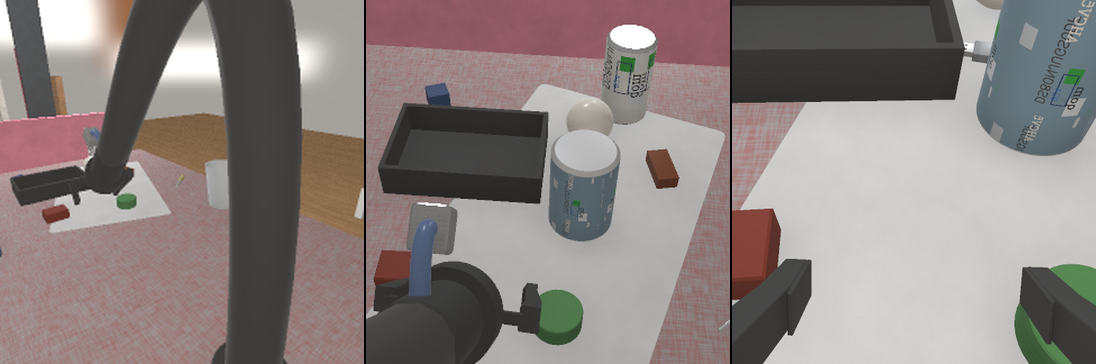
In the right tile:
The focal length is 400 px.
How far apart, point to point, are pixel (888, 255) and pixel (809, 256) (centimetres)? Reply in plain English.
Measured in 3D, the distance from pixel (888, 255) to pixel (809, 256) is 4.1 centimetres.

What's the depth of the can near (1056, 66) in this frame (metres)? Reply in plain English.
The range from the camera to the can near (1056, 66) is 0.204 metres.

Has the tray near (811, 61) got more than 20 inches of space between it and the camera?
no

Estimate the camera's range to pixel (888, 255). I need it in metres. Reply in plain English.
Pixel (888, 255) appears at a camera distance of 0.212 metres.

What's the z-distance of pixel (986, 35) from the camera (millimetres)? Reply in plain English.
Pixel (986, 35) appears at a camera distance of 339 millimetres.

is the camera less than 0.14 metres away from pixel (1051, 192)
no

